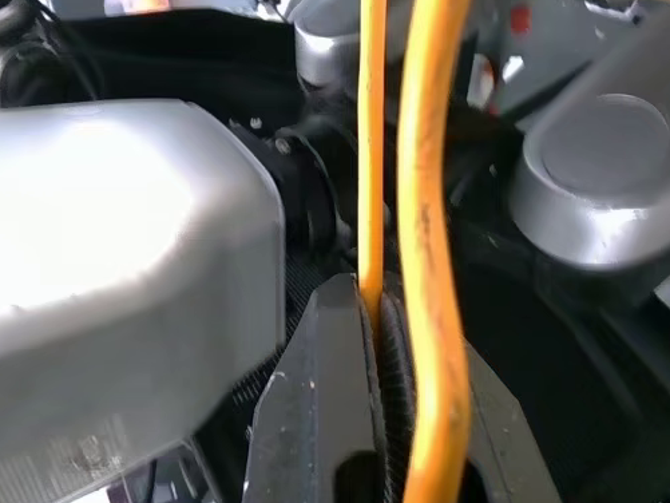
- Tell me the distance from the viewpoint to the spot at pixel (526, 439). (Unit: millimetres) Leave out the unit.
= 66
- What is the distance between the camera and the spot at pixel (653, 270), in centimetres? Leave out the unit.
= 26.2
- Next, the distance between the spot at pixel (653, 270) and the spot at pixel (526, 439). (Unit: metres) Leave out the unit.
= 0.236
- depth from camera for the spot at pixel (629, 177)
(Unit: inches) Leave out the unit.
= 9.5
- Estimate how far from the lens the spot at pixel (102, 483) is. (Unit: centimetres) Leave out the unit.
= 19.4
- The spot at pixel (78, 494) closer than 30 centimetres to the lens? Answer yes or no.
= yes
